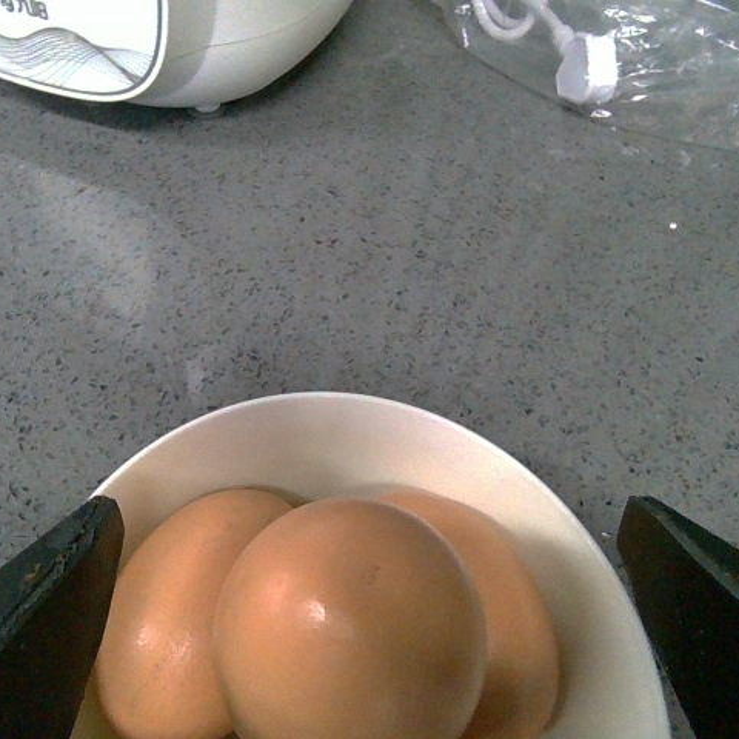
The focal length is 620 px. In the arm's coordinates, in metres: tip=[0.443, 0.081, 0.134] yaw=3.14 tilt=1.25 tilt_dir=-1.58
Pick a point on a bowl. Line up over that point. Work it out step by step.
Bowl: at (308, 445)
Going straight down, the gripper lands at: (355, 514)
Gap right in the picture ~ -0.007 m
Gap up in the picture ~ 0.033 m
Picture right, in the arm's axes = (cos(yaw), sin(yaw)) = (cos(3.14), sin(3.14)) = (-1.000, 0.002)
Picture up, in the arm's axes = (-sin(yaw), cos(yaw)) = (-0.002, -1.000)
Move = gap right * picture right + gap up * picture up = -0.007 * (-1.000, 0.002) + 0.033 * (-0.002, -1.000) = (0.007, -0.033) m
New position = tip + move = (0.443, 0.081) + (0.007, -0.033) = (0.450, 0.048) m
Distance to move = sqrt(0.007**2 + (-0.033)**2) = 0.034 m
Lined up already (within 0.02 m)? 0.034 >= 0.02, so no
